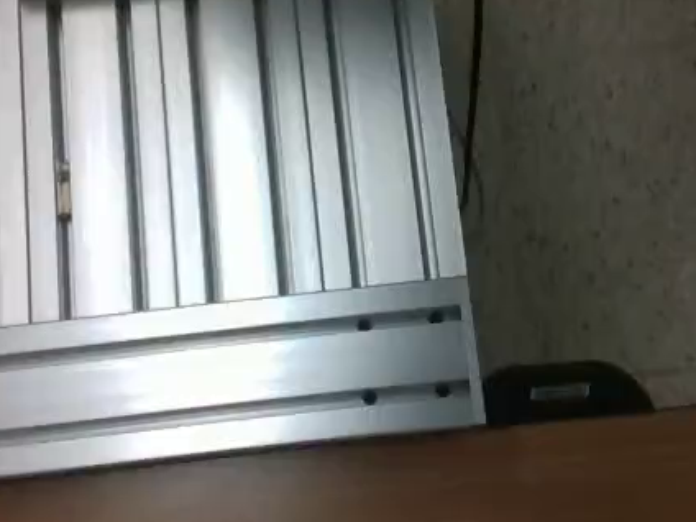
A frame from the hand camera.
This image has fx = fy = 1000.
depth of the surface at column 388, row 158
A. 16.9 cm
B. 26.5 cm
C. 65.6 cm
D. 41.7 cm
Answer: D. 41.7 cm
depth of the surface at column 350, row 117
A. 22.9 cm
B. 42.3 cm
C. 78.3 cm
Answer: B. 42.3 cm
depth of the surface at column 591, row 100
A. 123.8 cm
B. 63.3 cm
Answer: A. 123.8 cm
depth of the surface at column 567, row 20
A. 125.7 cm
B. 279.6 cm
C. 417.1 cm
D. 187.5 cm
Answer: A. 125.7 cm
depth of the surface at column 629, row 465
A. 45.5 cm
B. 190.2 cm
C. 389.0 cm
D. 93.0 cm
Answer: A. 45.5 cm
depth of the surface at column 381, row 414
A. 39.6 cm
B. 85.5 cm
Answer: A. 39.6 cm
